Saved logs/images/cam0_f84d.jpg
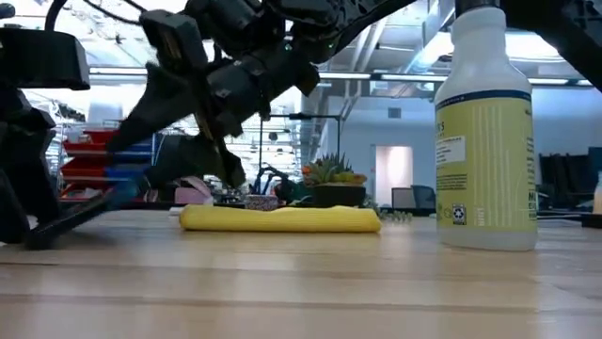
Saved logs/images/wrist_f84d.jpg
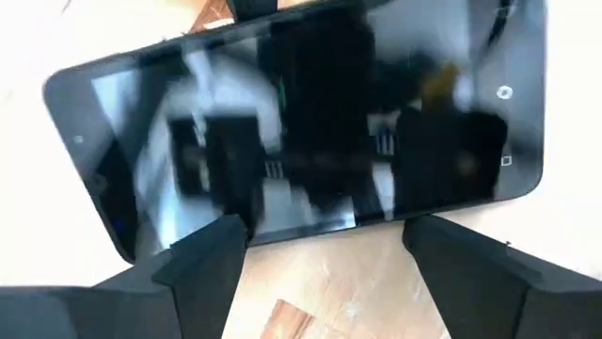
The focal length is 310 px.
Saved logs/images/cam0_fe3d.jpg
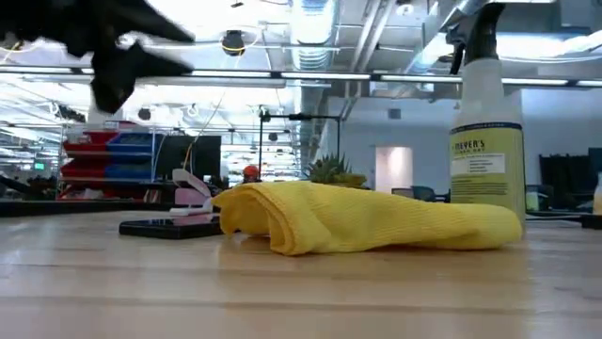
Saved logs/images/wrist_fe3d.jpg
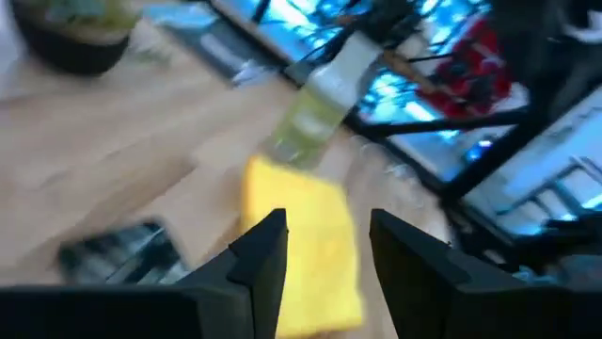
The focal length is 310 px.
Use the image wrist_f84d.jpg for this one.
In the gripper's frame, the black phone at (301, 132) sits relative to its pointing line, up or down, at 4 centimeters up.
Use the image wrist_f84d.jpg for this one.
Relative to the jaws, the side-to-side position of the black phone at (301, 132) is 1 centimeter to the left.
